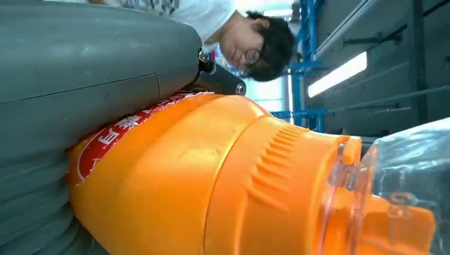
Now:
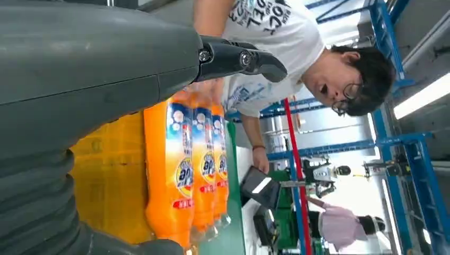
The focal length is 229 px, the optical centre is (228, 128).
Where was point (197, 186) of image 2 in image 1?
hidden
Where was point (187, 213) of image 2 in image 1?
hidden
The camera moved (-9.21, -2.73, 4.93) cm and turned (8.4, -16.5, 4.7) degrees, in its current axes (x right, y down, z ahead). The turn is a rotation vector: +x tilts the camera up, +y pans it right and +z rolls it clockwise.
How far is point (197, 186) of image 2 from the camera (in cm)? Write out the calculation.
Match in image 1: hidden, so can't triangulate
Depth by eye ~ 42.1 cm
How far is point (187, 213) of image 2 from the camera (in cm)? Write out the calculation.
Match in image 1: hidden, so can't triangulate
Depth by eye ~ 35.4 cm
